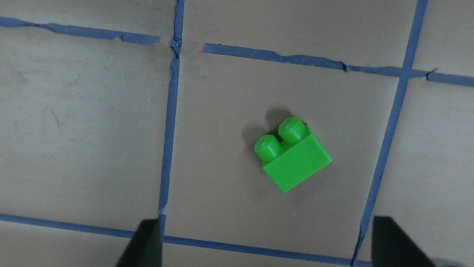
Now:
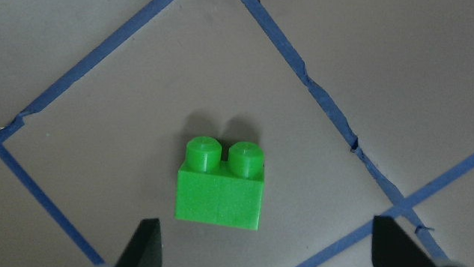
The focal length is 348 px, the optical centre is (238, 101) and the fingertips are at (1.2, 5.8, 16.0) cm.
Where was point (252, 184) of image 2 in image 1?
[307, 140]
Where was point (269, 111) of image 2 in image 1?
[280, 93]
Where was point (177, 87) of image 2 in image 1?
[222, 126]
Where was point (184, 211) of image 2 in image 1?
[284, 185]
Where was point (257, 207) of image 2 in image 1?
[321, 148]
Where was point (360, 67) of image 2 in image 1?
[306, 25]
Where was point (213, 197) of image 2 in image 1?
[292, 165]
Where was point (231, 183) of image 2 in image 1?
[295, 149]
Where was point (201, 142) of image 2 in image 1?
[260, 143]
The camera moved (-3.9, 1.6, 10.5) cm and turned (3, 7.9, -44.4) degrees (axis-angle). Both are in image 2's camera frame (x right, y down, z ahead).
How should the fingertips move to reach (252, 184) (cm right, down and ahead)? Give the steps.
Match in image 1: (307, 140)
Lens distortion: small
With the camera's turn undone = (307, 140) rotated by (-3, -7.9, 44.4) degrees = (210, 176)
Disparity in x = 210 - 252 = -42 px
Pixels from centre = 210 - 238 = -28 px
Depth = (focal length * move right - pixels from centre * move ahead) / disparity = (348 * (-3.9) - (-28) * 10.5) / (-42) = (-1357.2 - (-294)) / (-42) = -1063.2 / (-42) = 25.3 cm
Right of the camera = (x - centre x) * depth / focal length = (252 - 238) * 25.3 / 348 = 1.0 cm
Down from the camera = (y - centre y) * depth / focal length = (184 - 101) * 25.3 / 348 = 6.0 cm
Offset = (right, down, depth) - fingertips = (1.0, 6.0, 25.3) - (1.2, 5.8, 16.0) = (-0.2, 0.2, 9.3) cm
Would the fingertips close on that exact spot? no
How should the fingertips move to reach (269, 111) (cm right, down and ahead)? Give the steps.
Match in image 1: (280, 93)
Lens distortion: small
With the camera's turn undone = (280, 93) rotated by (-3, -7.9, 44.4) degrees = (223, 123)
Disparity in x = 223 - 269 = -46 px
Pixels from centre = 223 - 238 = -15 px
Depth = (focal length * move right - pixels from centre * move ahead) / disparity = (348 * (-3.9) - (-15) * 10.5) / (-46) = (-1357.2 - (-157.5)) / (-46) = -1199.7 / (-46) = 26.1 cm
Right of the camera = (x - centre x) * depth / focal length = (269 - 238) * 26.1 / 348 = 2.3 cm
Down from the camera = (y - centre y) * depth / focal length = (111 - 101) * 26.1 / 348 = 0.8 cm
Offset = (right, down, depth) - fingertips = (2.3, 0.8, 26.1) - (1.2, 5.8, 16.0) = (1.1, -5.0, 10.1) cm
Would the fingertips close on that exact spot? no
